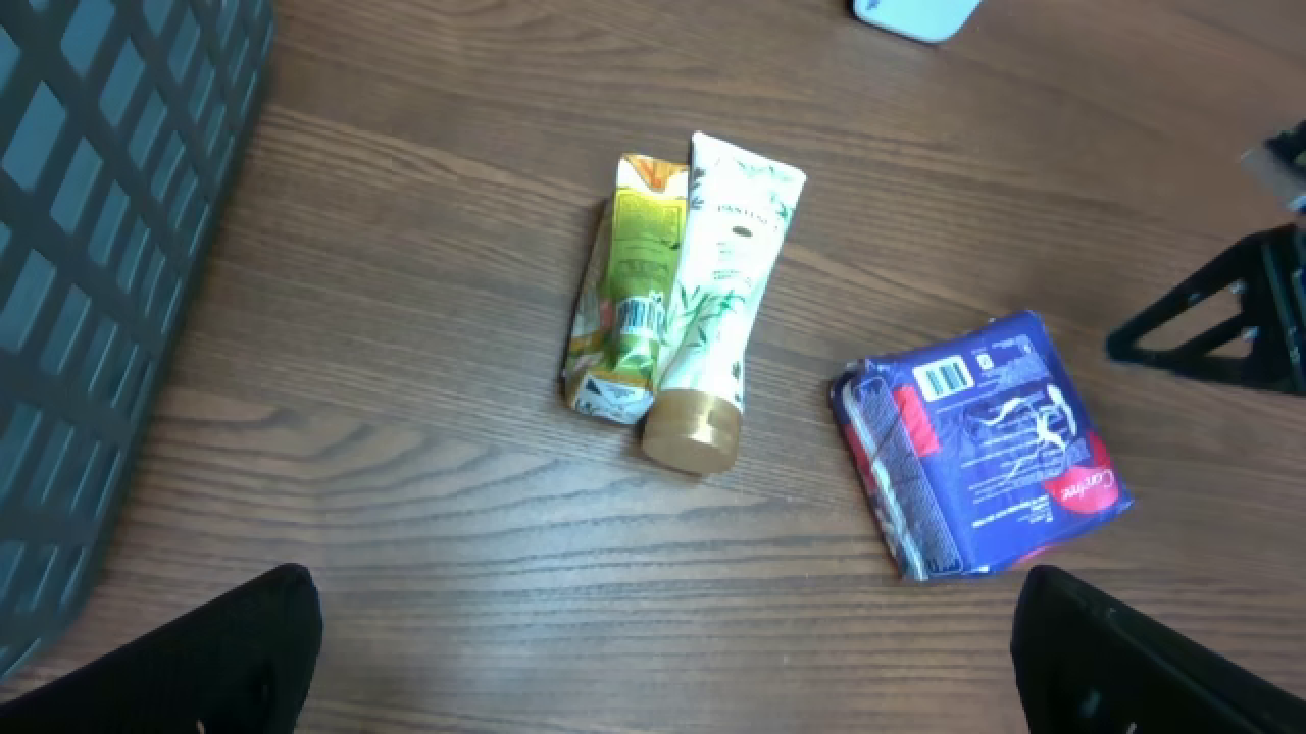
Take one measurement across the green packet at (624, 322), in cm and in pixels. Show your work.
Physical size ~ 14.0 cm
Endpoints: (606, 417), (657, 160)
Size in the image = sqrt((657 - 606)**2 + (417 - 160)**2) = 262 px
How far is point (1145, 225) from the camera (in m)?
0.523
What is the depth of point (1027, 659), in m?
0.085
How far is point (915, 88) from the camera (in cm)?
49.9
